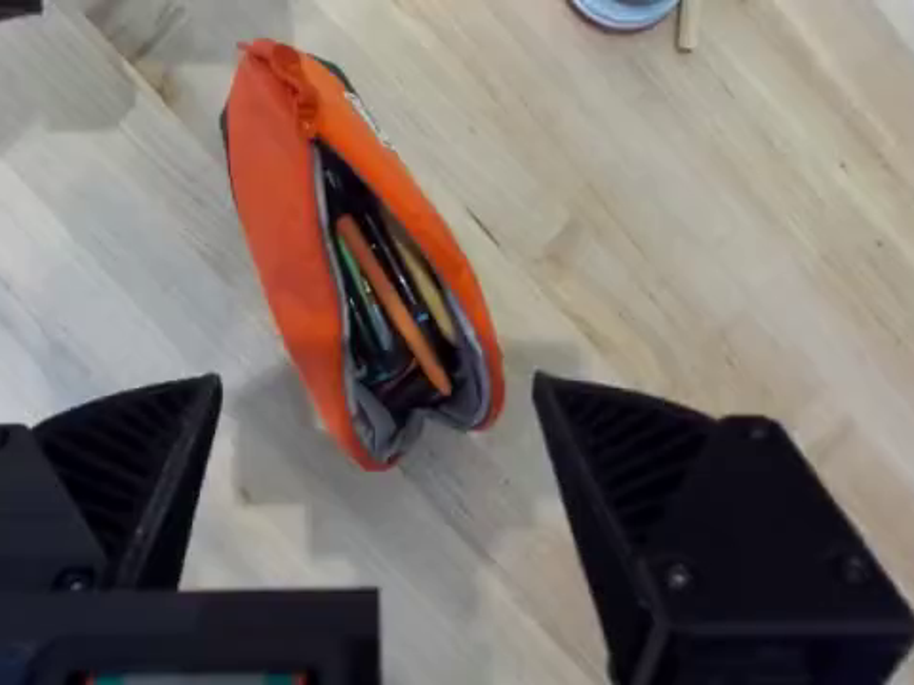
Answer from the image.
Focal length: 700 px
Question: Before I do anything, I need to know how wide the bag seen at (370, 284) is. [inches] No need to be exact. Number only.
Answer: 4

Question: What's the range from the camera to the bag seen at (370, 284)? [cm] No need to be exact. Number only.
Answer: 38

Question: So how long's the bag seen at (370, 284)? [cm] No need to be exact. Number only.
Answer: 21

